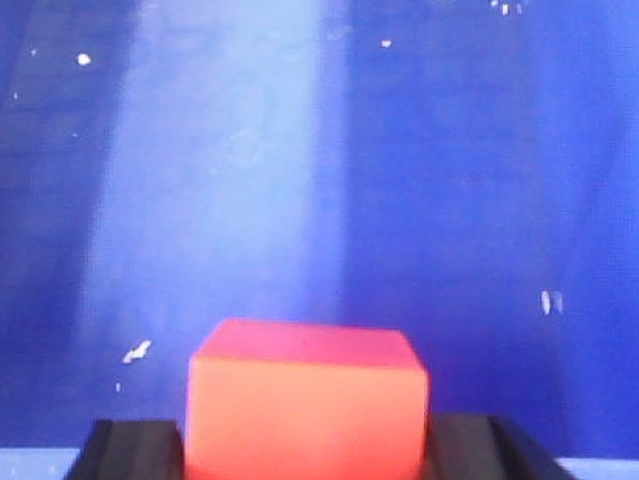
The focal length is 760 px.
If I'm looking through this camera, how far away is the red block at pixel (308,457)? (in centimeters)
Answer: 10.2 centimeters
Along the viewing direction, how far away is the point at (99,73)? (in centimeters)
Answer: 48.0 centimeters
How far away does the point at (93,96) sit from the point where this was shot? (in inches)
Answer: 18.5 inches
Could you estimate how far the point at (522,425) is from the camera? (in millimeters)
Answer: 340 millimeters
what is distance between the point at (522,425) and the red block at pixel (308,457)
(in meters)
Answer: 0.260 meters
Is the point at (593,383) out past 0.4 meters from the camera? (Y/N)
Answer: N
